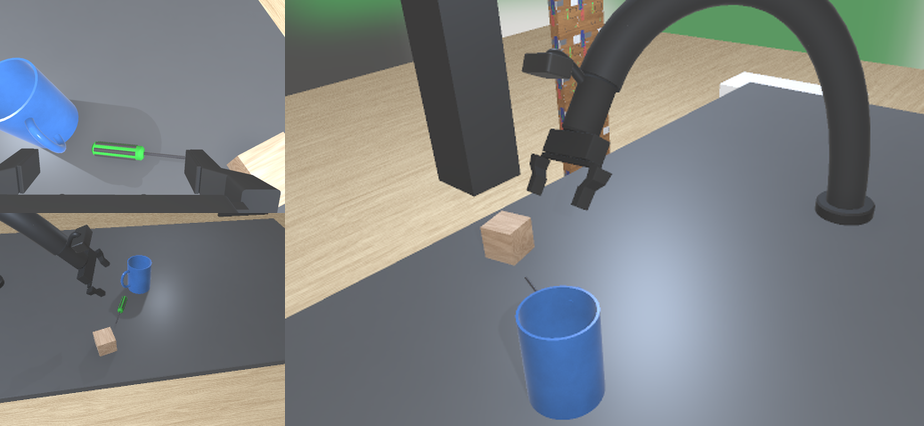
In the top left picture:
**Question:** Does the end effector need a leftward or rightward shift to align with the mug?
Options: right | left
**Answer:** left

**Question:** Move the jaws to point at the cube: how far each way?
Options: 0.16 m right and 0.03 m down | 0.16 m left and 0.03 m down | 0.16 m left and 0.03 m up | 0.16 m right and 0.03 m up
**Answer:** 0.16 m right and 0.03 m down

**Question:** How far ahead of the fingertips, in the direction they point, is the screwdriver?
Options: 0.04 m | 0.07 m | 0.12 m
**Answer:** 0.12 m

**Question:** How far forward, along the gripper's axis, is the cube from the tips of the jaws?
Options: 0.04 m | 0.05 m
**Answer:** 0.05 m

